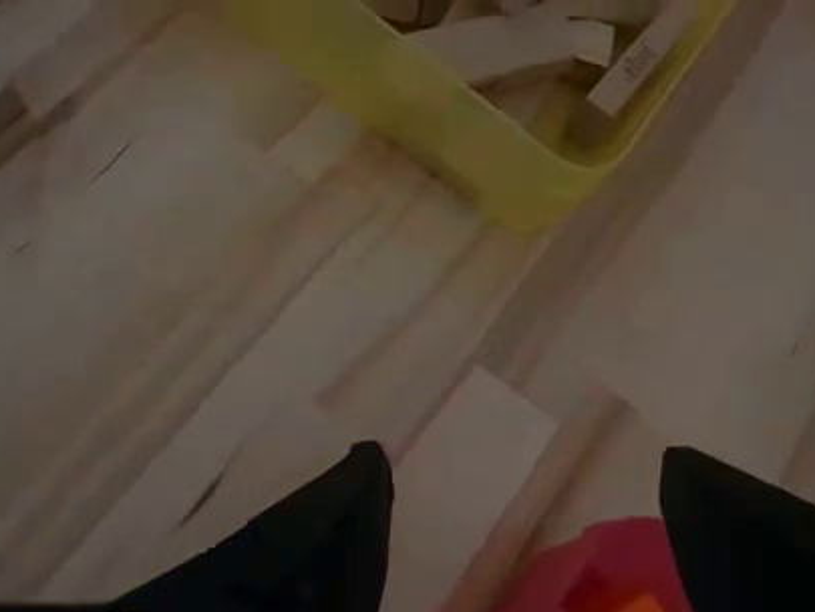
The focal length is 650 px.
1. Is the gripper more to the left than the wooden block at (626, 77) is?
1) Yes
2) No
1)
2. If the hand keeps moving straight where it points, how far until the fingertips are level with the wooden block at (626, 77)?
1) 21cm
2) 40cm
1)
3. Would moving the gripper 40cm in its pointing direction leave it still before the yellow tray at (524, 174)?
1) No
2) Yes
1)
4. vertical offset of the wooden block at (626, 77) from the tool axis in the end effector's frame?
1) down by 8cm
2) up by 8cm
2)
5. In the eye-in-hand camera, how far vertically is the yellow tray from the gripper's approach line?
1) up by 4cm
2) down by 4cm
1)
